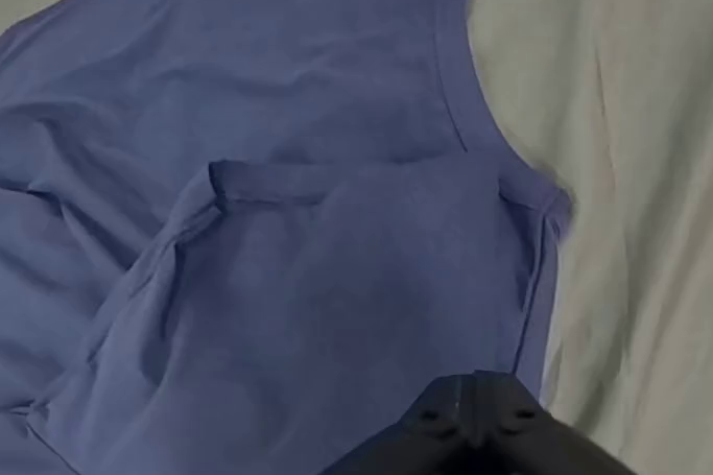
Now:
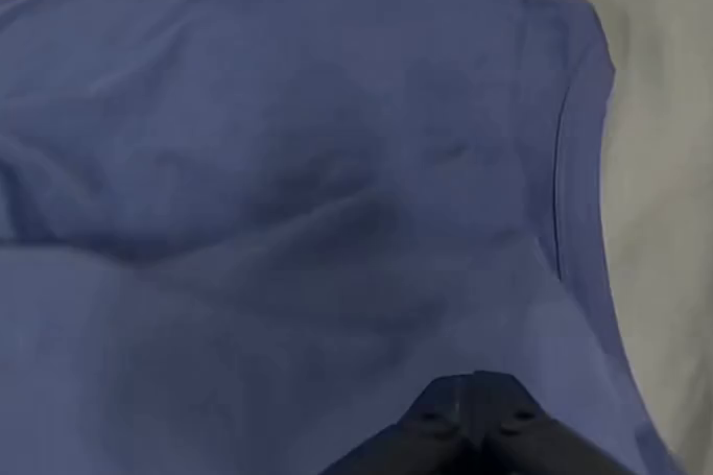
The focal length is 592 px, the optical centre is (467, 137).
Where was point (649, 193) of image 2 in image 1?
[504, 18]
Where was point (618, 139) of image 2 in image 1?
out of view
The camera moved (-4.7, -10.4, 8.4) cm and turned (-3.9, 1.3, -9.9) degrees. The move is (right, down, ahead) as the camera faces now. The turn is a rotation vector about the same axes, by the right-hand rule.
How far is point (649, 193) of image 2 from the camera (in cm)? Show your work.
Same point in image 1: (504, 18)
Lens distortion: small
Without the rotation = (504, 18) rotated by (3.9, -1.3, 9.9) degrees = (515, -17)
Parallax in y = -17 - 193 = -210 px
Pixels from centre = -17 - 137 = -154 px
Depth = (focal length * move down - pixels from centre * move ahead) / parallax = (592 * (-10.4) - (-154) * 8.4) / (-210) = (-6156.8 - (-1293.6)) / (-210) = -4863.2 / (-210) = 23.2 cm
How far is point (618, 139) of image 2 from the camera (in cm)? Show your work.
Same point in image 1: out of view, so can't triangulate
Depth by eye ~ 24.3 cm
